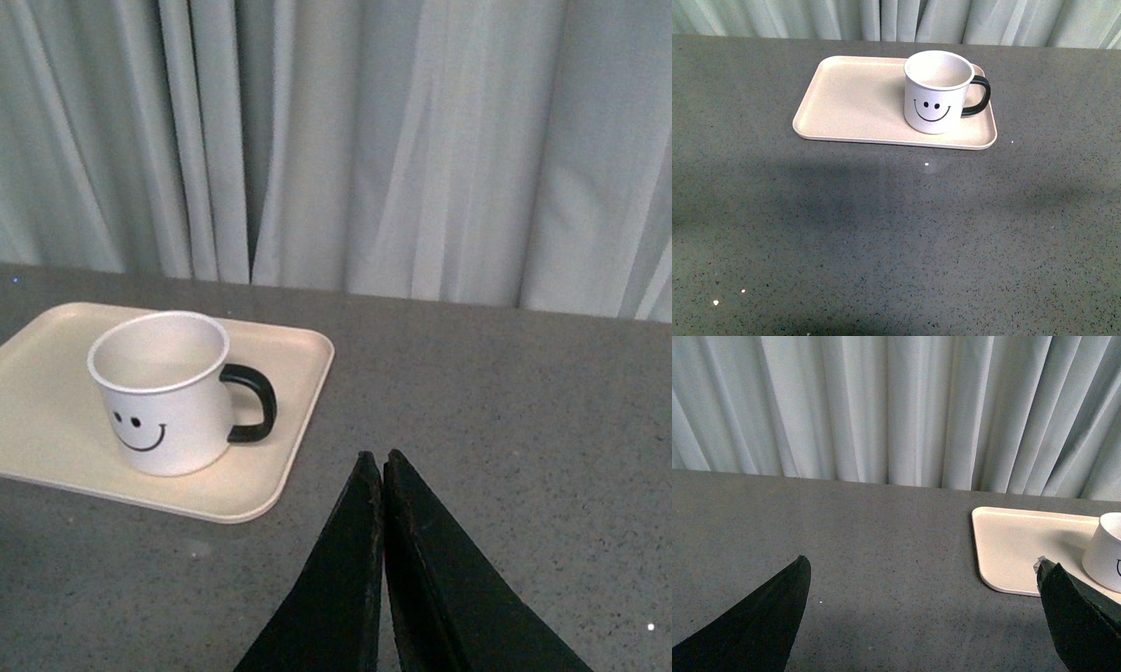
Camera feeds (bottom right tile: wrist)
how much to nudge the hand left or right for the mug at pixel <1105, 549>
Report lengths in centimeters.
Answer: right: 27.3
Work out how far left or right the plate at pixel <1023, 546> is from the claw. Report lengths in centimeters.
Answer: right: 21.2
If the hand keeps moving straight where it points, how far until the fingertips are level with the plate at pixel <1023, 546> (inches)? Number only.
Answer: 12.2
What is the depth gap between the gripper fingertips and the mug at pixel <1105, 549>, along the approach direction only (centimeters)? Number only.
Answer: 21.8
